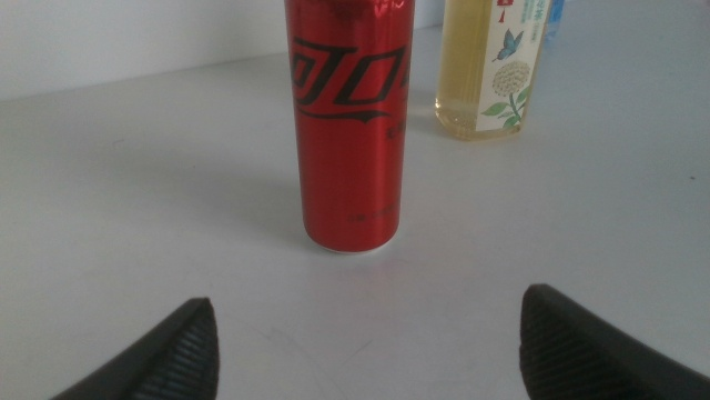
forward gap from the fingertips along the approach axis to the red can seen at (350, 122):
0.118 m.
hand lateral shift for the red can seen at (350, 122):
Left: 0.006 m.
hand-cam up/down offset from the tool axis to the red can seen at (350, 122):
Up: 0.025 m.
